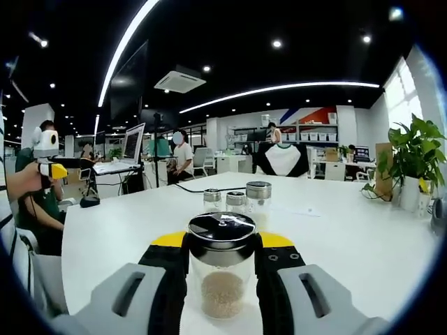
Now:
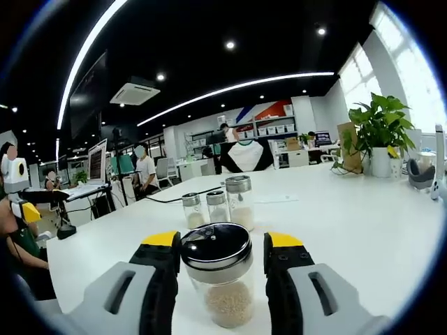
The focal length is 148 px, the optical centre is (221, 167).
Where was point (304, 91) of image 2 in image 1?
[349, 100]
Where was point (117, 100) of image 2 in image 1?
[162, 85]
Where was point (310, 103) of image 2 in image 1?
[354, 114]
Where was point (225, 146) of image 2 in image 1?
[262, 146]
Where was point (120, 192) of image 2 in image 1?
[153, 173]
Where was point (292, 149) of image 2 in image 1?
[331, 159]
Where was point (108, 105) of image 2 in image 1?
[150, 91]
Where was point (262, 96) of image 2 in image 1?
[307, 100]
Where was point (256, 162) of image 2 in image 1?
[291, 167]
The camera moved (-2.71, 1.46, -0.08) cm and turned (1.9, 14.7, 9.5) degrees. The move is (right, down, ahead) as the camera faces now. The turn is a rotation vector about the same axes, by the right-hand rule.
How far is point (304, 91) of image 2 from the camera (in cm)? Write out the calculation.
Same point in image 1: (349, 100)
Lens distortion: too large to triangulate
Depth by eye ~ 400.5 cm
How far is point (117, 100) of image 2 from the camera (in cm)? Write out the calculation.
Same point in image 1: (162, 85)
Lens distortion: too large to triangulate
Depth by eye ~ 242.2 cm
